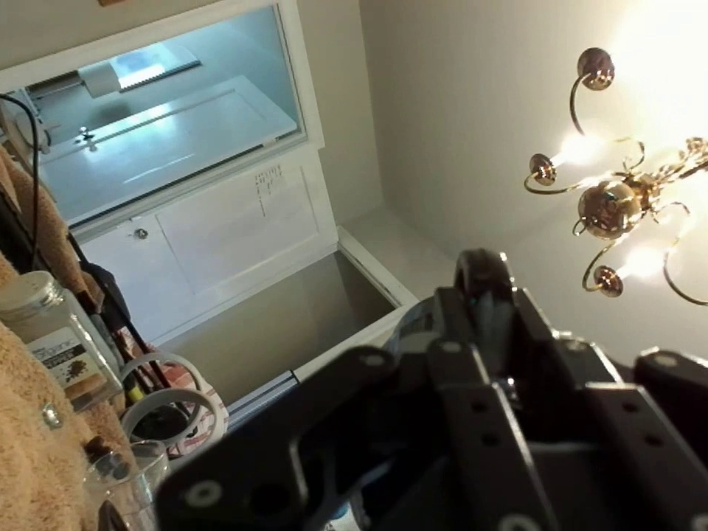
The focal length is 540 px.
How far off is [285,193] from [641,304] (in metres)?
2.485

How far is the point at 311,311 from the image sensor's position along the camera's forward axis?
446.3 centimetres

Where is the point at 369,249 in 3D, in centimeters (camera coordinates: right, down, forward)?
(12.5, -12.9, 438.9)

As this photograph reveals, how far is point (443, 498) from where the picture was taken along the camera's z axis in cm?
8.3

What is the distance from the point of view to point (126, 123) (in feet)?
13.324

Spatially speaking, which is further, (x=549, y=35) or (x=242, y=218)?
(x=242, y=218)

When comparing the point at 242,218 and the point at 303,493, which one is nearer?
the point at 303,493

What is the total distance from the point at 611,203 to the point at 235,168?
306.7 cm

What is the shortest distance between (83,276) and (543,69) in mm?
2457

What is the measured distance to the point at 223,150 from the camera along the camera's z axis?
12.382ft

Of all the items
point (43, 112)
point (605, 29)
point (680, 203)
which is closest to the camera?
point (680, 203)

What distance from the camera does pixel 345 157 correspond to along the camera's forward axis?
13.967ft

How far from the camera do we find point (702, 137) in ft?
3.637

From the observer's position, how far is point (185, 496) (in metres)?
0.083

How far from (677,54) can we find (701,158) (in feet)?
3.378

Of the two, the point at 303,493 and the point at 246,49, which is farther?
the point at 246,49

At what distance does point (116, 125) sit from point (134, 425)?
157.91 inches

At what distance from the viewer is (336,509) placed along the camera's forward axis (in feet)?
0.351

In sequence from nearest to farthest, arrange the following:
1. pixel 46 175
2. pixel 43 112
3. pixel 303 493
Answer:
pixel 303 493
pixel 46 175
pixel 43 112

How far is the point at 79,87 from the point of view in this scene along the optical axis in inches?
171.19

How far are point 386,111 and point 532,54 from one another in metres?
1.574

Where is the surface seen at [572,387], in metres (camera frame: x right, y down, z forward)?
(0.043, 0.024, 0.104)

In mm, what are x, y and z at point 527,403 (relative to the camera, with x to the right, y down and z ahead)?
(43, 34, 133)
